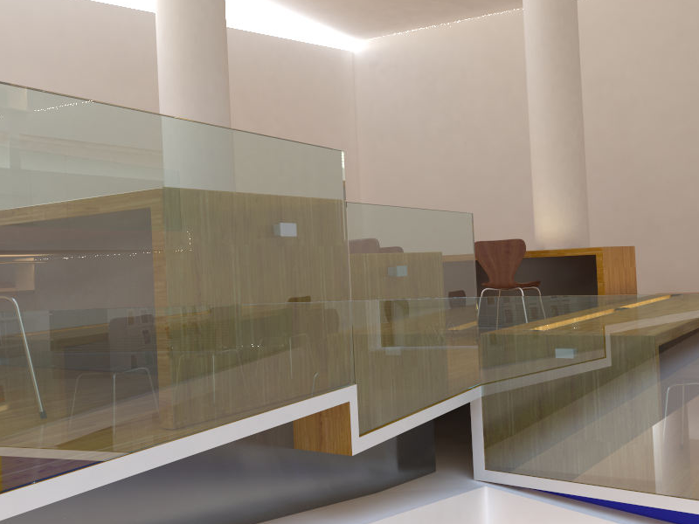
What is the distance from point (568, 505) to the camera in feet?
10.5

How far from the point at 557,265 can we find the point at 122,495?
458 centimetres

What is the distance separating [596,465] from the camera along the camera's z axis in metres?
3.11

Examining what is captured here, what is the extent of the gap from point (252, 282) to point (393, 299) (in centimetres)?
81

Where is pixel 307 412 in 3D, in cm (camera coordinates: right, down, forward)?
(-12, 44, 229)

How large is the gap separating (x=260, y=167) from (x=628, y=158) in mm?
6047

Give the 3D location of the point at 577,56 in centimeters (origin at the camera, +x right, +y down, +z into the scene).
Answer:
(181, -163, 609)

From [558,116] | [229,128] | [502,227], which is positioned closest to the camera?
[229,128]

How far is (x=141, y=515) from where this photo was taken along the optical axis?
2.04 meters

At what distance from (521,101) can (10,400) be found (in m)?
7.25

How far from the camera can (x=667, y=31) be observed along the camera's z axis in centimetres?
716

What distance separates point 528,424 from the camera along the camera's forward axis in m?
3.30

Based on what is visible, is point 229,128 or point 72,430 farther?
point 229,128

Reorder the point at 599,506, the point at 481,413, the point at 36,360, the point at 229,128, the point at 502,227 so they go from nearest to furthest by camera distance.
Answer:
the point at 36,360
the point at 229,128
the point at 599,506
the point at 481,413
the point at 502,227

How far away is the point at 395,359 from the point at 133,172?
1339mm

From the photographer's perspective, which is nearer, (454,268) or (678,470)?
(678,470)

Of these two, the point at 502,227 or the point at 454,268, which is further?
the point at 502,227

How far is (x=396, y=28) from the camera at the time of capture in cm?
867

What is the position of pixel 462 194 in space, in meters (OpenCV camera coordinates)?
(1.24, -0.74, 8.44)

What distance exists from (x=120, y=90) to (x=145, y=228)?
5.06 metres

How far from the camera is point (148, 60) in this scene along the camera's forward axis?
22.0ft

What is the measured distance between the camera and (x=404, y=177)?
8870 mm

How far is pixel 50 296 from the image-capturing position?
1551 mm
